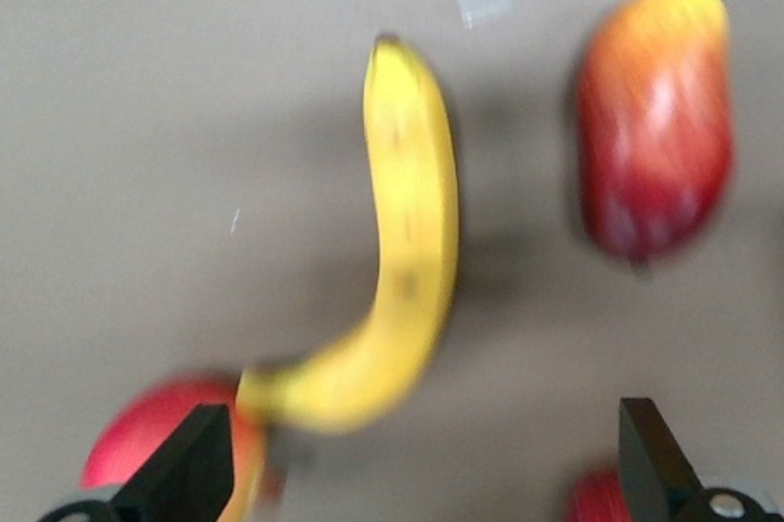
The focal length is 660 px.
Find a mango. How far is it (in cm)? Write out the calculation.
Pixel: (652, 119)
Endpoints: (577, 124), (731, 119)
Span in pixels = √((731 − 577)² + (124 − 119)²) = 154 px
True span ≈ 6.2 cm
Depth = focal length × true span / span in pixels = 660 × 6.2 / 154 = 26.6 cm
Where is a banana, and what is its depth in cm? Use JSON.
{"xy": [410, 263], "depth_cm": 28.2}
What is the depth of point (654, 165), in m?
0.259
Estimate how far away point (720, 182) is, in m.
0.269
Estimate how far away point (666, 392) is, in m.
0.343
